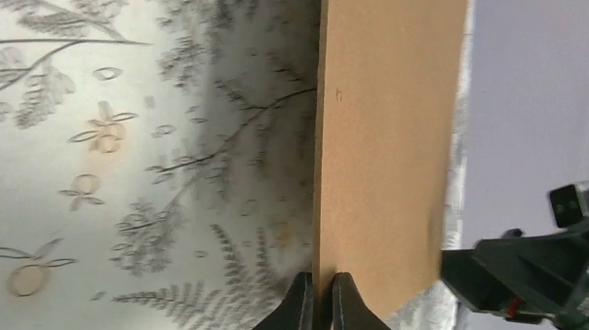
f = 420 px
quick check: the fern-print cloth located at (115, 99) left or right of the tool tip Left.
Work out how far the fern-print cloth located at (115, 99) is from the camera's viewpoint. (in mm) 115 millimeters.
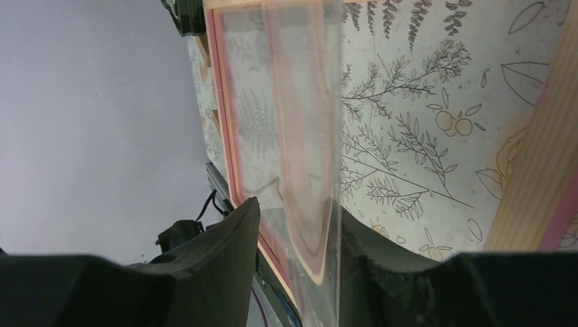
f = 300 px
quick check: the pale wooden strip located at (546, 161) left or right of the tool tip Right.
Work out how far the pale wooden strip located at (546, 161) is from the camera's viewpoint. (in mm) 107 millimeters.
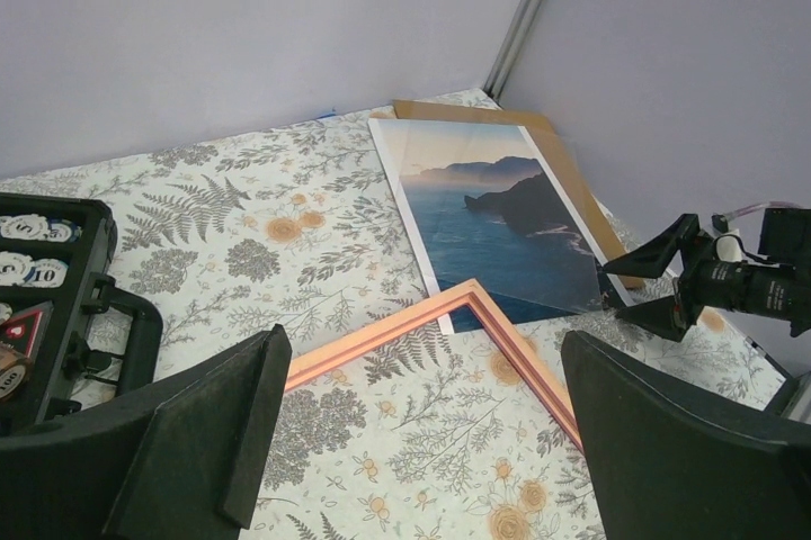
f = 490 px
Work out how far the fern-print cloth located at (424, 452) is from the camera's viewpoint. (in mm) 474 millimeters.
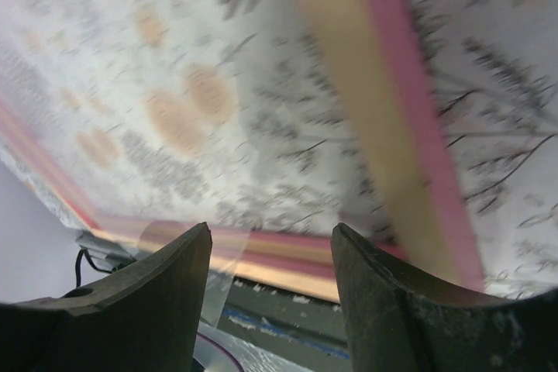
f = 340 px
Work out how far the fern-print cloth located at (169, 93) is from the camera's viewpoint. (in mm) 172 millimeters.
